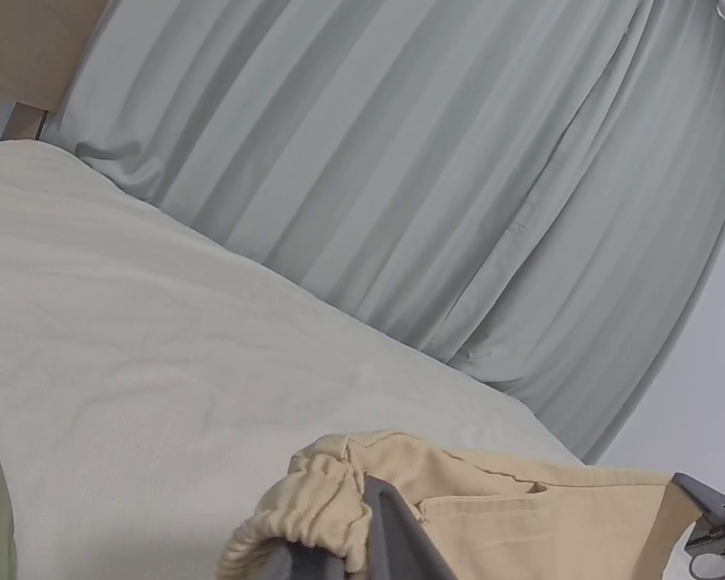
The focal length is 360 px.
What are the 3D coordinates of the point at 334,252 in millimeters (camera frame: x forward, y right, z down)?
(1084, -86, -115)

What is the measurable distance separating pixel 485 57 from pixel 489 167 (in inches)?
14.34

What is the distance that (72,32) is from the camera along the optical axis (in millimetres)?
600

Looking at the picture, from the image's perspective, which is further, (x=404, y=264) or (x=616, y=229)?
(x=616, y=229)

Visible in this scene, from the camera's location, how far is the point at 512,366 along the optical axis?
1360 mm

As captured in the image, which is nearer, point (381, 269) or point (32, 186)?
point (32, 186)

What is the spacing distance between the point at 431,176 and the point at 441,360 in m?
0.65

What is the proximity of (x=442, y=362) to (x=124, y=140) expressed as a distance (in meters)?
1.24

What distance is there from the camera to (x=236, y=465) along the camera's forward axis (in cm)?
26.9

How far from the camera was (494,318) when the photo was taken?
1336mm

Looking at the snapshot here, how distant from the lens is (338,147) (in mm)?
1011

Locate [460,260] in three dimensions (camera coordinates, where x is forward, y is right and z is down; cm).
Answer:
(122.9, 34.0, -10.3)

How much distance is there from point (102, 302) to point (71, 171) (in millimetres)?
561

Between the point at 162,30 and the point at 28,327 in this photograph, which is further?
the point at 162,30

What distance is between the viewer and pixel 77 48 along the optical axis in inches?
25.68

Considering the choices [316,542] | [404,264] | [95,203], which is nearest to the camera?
[316,542]

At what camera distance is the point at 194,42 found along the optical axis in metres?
0.77

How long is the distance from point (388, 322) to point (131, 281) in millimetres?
902

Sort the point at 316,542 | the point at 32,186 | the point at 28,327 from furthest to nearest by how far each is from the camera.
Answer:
the point at 32,186, the point at 28,327, the point at 316,542

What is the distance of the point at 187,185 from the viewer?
91.4 cm

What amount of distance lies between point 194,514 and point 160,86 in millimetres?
994

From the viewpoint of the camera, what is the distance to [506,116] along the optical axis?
3.603 ft

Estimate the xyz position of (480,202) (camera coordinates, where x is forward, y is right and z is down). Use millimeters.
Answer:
(1156, 394, -293)
